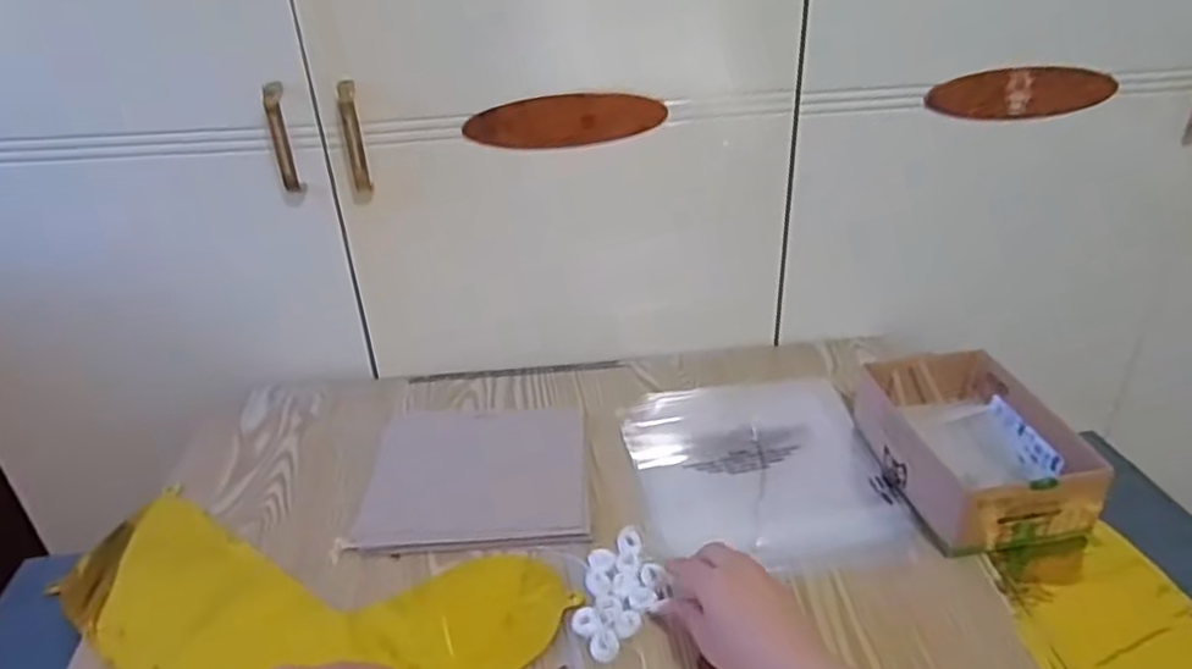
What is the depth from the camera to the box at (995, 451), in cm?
65.6
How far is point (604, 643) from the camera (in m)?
0.528
